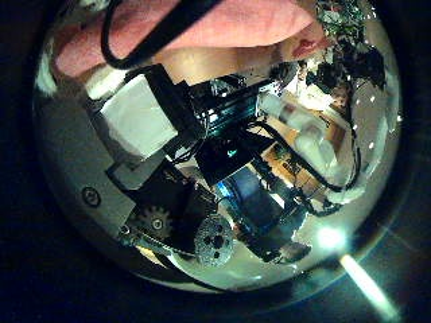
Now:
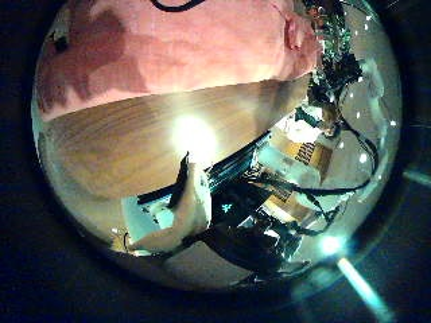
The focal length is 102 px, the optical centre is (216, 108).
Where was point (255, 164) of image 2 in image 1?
[257, 112]
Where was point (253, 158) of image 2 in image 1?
[256, 106]
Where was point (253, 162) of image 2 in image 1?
[256, 110]
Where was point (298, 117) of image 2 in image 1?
[309, 81]
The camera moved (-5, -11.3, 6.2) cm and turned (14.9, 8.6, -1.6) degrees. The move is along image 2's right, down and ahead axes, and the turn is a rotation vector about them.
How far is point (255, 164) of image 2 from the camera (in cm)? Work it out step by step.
In image 1: (257, 112)
Lens distortion: too large to triangulate
Depth: about 45.8 cm
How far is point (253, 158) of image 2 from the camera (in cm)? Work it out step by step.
In image 1: (256, 106)
Lens distortion: too large to triangulate
Depth: about 42.0 cm
